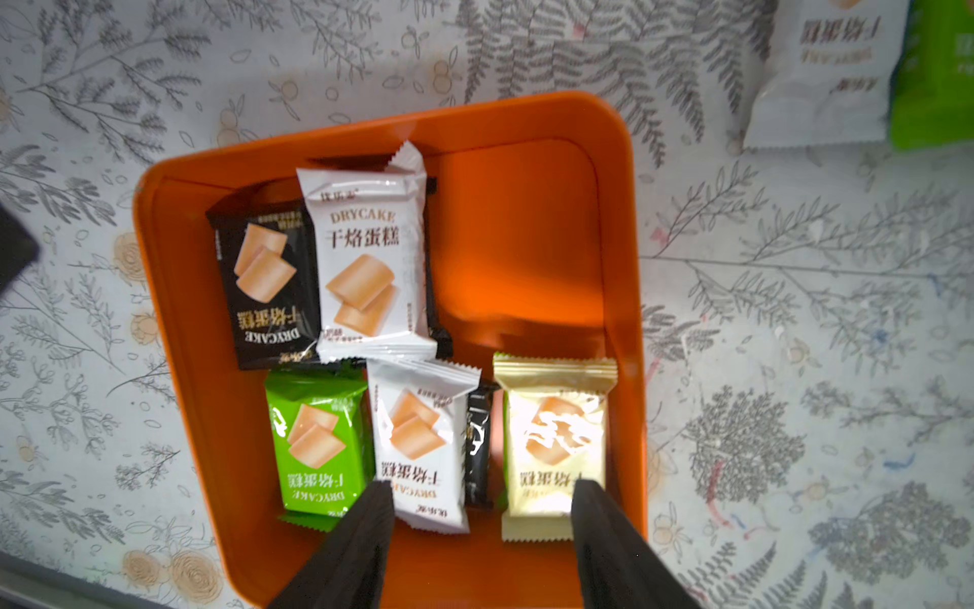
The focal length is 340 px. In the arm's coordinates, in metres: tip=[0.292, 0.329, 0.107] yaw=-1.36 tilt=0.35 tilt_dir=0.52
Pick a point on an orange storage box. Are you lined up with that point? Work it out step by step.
Orange storage box: pixel (527, 227)
Where the gripper would land: (499, 402)
Gap right in the image ≈ 0.011 m
Gap up in the image ≈ 0.076 m
Image right, in the arm's axes = (cos(yaw), sin(yaw)) = (cos(-1.36), sin(-1.36)) = (0.209, -0.978)
Image up, in the arm's axes = (-sin(yaw), cos(yaw)) = (0.978, 0.209)
Move = gap right · image right + gap up · image up = 0.011 · (0.209, -0.978) + 0.076 · (0.978, 0.209) = (0.077, 0.005) m
New position = tip + move = (0.292, 0.329) + (0.077, 0.005) = (0.369, 0.334) m
Distance to move = √(0.077² + 0.005²) = 0.077 m
Lined up (within 0.02 m)? 0.077 ≥ 0.02, so no
